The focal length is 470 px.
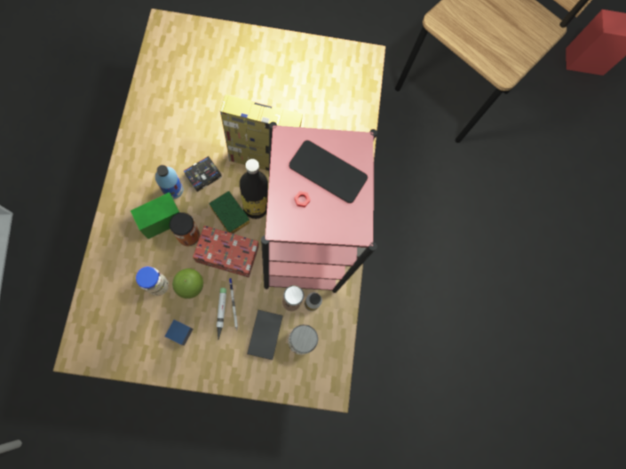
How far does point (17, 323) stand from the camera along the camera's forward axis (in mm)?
1809

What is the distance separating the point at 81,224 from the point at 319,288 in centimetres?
118.9

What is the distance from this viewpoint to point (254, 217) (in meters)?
1.364

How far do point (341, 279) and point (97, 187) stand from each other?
1.335 m

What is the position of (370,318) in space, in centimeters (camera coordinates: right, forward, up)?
(24.0, 194.6, -35.1)

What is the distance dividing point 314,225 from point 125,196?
76.1cm

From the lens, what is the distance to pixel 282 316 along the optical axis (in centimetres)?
128.6

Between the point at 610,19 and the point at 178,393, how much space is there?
2.465 m

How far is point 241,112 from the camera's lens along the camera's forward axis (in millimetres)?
1153

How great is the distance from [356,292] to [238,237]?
1.229 feet

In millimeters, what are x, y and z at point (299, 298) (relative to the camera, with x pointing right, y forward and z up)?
(-35, 1195, -166)

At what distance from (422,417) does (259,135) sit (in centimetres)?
130.6

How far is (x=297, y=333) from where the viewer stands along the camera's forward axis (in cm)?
119.4

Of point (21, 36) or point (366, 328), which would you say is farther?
point (21, 36)

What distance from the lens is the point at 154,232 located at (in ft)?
4.298

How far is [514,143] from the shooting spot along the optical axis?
224.0cm

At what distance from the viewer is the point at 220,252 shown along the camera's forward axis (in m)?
1.279

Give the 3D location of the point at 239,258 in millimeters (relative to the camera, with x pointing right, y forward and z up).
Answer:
(-204, 1279, -68)

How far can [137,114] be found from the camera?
4.729 ft
